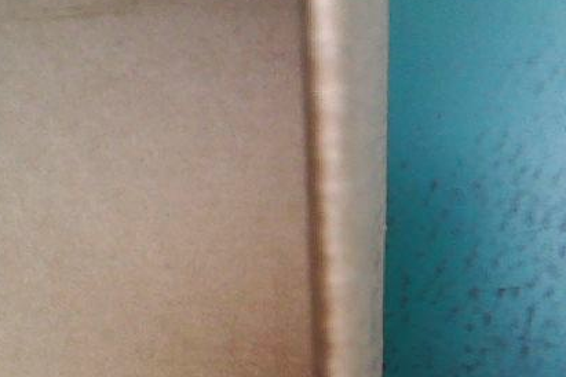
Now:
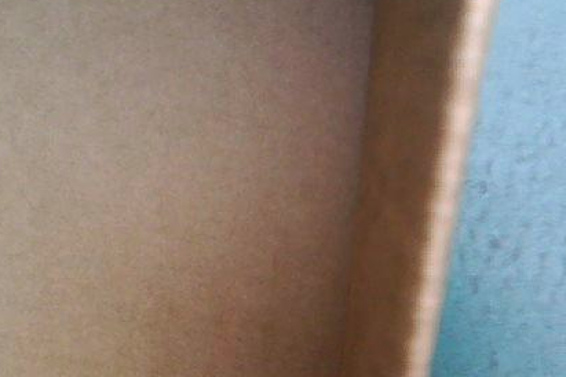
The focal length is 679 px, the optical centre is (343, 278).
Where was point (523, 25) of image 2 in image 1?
out of view
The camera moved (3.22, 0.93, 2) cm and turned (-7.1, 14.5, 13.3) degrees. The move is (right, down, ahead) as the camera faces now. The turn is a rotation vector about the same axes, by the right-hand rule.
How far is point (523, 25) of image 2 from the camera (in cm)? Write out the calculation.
Match in image 1: out of view, so can't triangulate
Estimated depth ≈ 21.4 cm
